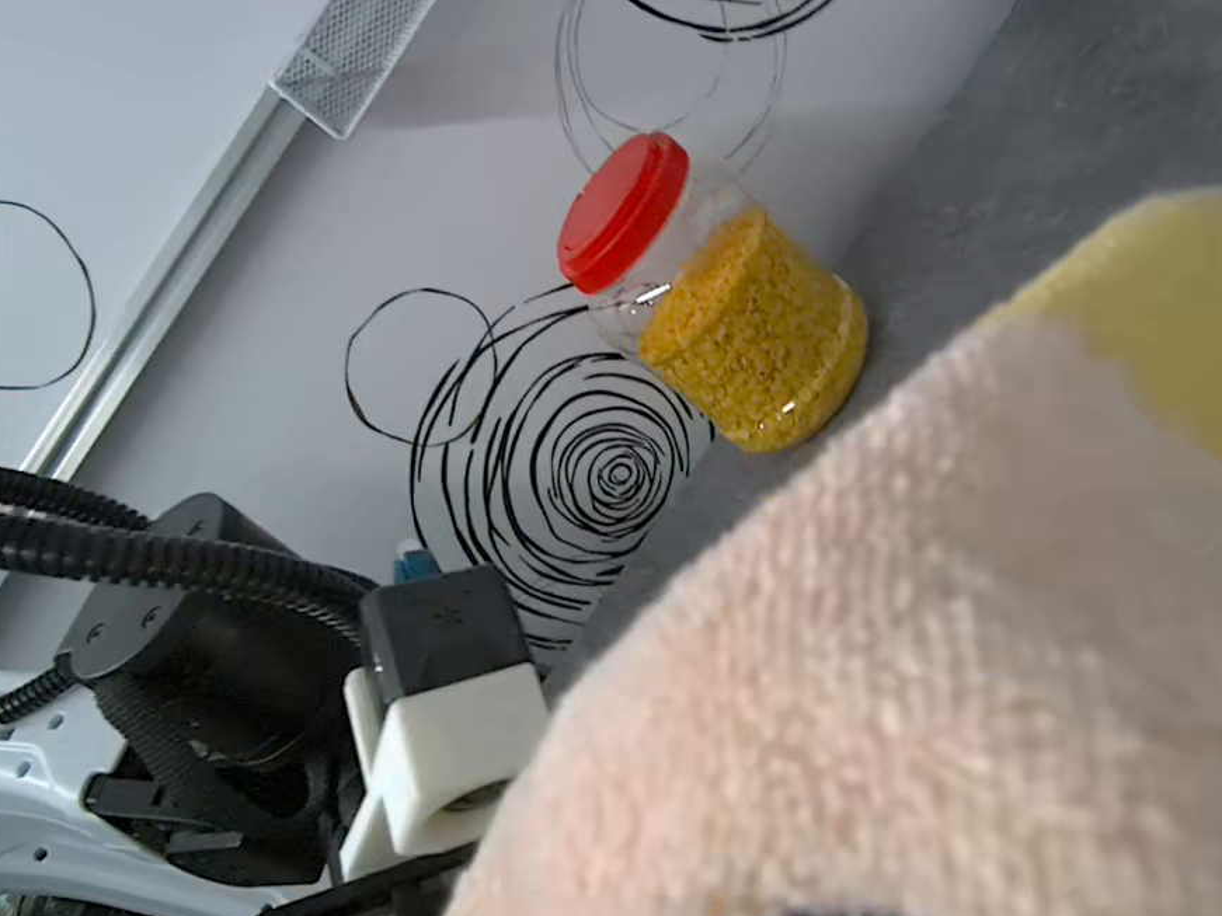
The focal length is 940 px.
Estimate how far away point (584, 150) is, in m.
0.738
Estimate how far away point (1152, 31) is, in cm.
60.8
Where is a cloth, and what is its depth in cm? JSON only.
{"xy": [1003, 766], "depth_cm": 5.4}
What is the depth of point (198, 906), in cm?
41.3
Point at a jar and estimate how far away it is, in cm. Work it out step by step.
Position in the image: (713, 298)
Edges: (650, 368), (775, 223)
Size in pixels = √((775 − 650)² + (368 − 223)²) = 191 px
True size ≈ 12.1 cm
Depth = focal length × true size / size in pixels = 940 × 12.1 / 191 = 59.5 cm
